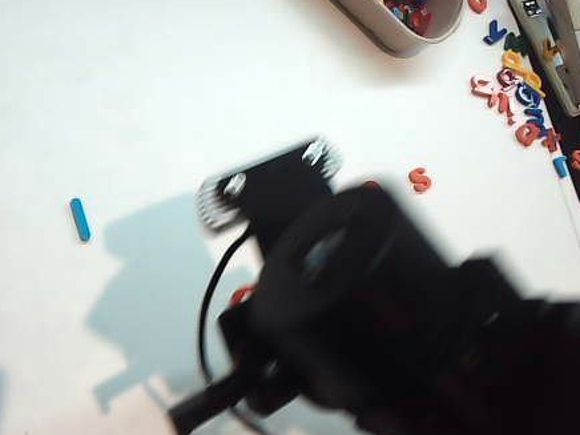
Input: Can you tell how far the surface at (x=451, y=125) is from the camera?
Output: around 623 mm
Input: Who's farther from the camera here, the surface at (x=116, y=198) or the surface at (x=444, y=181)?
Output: the surface at (x=444, y=181)
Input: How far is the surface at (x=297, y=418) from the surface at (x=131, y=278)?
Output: around 168 mm
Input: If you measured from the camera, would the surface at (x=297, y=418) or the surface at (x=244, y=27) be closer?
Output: the surface at (x=297, y=418)
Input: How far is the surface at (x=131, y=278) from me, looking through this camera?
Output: around 446 mm
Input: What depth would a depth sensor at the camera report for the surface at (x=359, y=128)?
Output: around 572 mm
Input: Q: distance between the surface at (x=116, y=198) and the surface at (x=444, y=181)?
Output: around 318 mm
